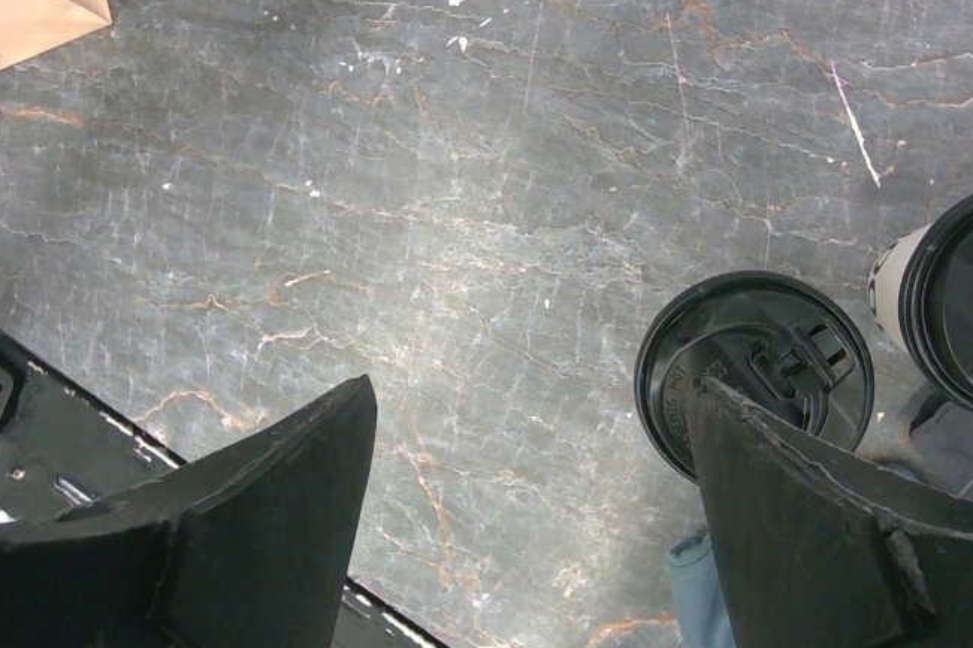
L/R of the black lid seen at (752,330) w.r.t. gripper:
right
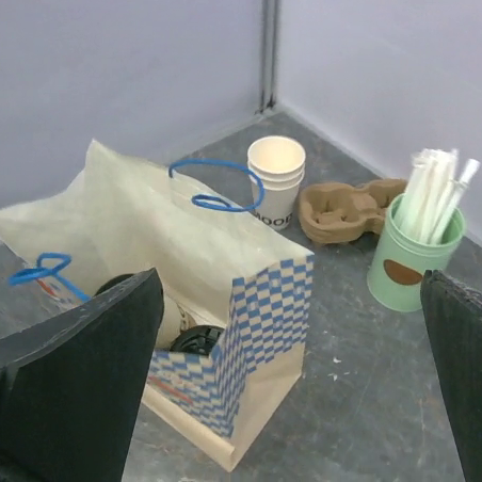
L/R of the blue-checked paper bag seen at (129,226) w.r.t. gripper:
left
